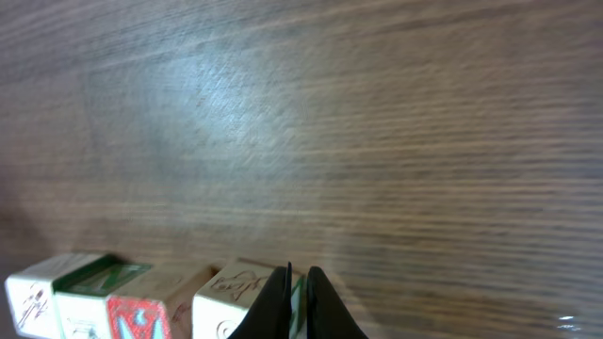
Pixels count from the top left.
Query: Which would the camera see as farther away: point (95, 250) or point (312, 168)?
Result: I think point (95, 250).
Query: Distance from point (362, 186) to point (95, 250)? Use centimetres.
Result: Straight line: 13.9 cm.
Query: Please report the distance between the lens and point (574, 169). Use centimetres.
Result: Its depth is about 8.9 cm.
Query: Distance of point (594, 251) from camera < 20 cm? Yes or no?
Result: Yes.
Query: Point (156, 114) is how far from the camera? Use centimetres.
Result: 13.1 cm.
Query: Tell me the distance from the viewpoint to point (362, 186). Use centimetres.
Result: Depth: 10.8 cm.
